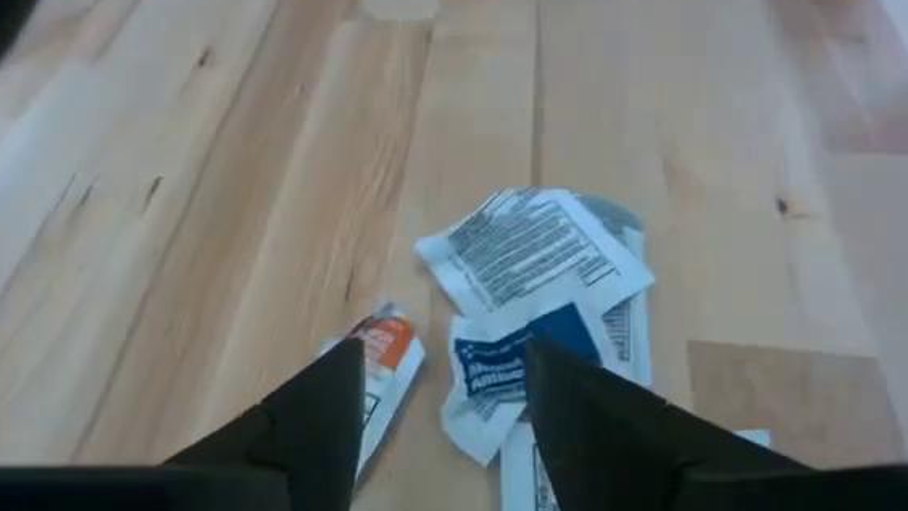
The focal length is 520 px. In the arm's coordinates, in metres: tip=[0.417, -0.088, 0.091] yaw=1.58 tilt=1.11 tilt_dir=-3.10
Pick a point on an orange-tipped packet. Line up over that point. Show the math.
Orange-tipped packet: at (383, 366)
Going straight down, the gripper lands at: (448, 438)
Gap right in the image ≈ -0.017 m
Gap up in the image ≈ 0.020 m
Image right, in the arm's axes = (cos(yaw), sin(yaw)) = (cos(1.58), sin(1.58)) = (-0.009, 1.000)
Image up, in the arm's axes = (-sin(yaw), cos(yaw)) = (-1.000, -0.009)
Move = gap right × image right + gap up × image up = -0.017 × (-0.009, 1.000) + 0.020 × (-1.000, -0.009) = (-0.020, -0.017) m
Target = tip + move = (0.417, -0.088) + (-0.020, -0.017) = (0.397, -0.105) m
Distance to move = √((-0.020)² + (-0.017)²) = 0.026 m
Lined up already (within 0.02 m)? 0.026 ≥ 0.02, so no
